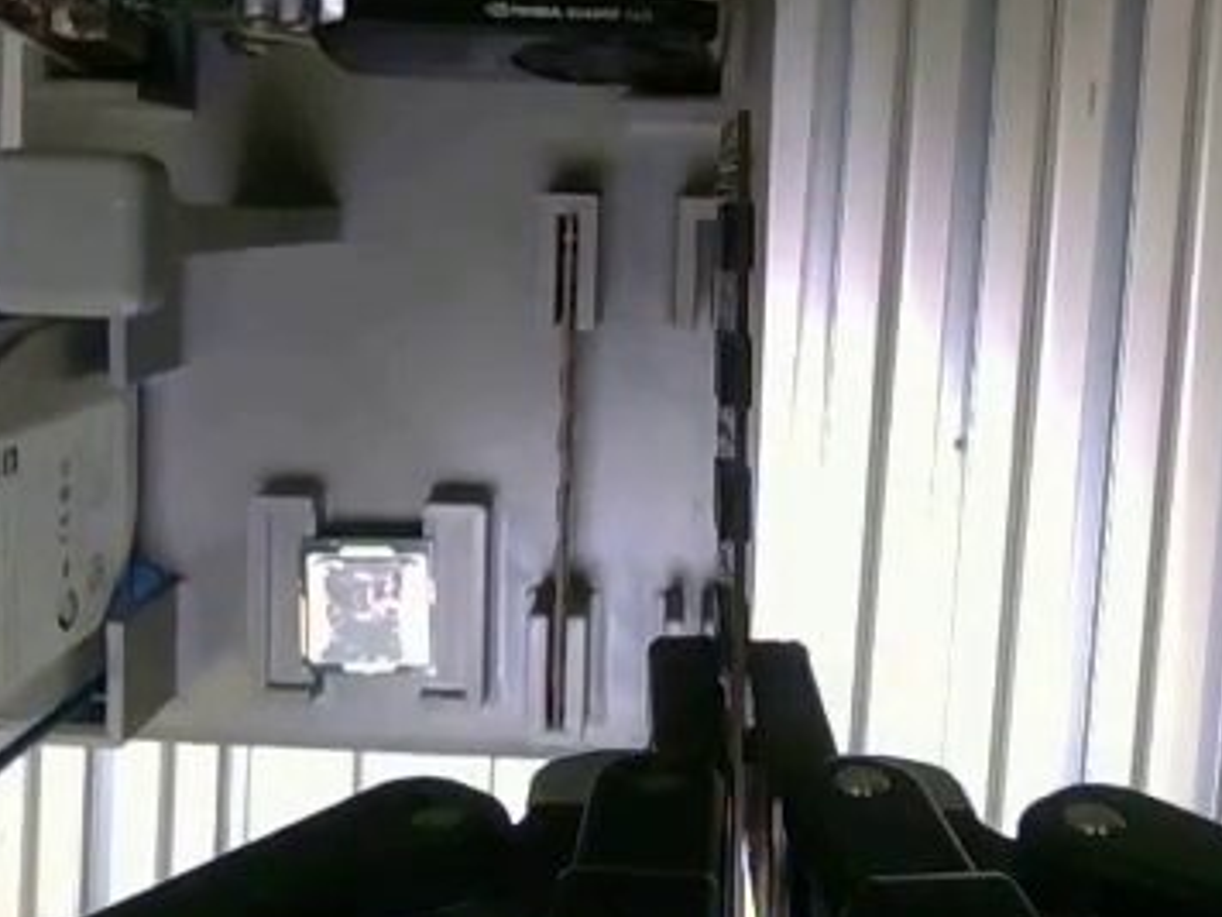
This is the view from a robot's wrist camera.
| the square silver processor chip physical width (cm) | 3.4 |
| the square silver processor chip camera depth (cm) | 36.6 |
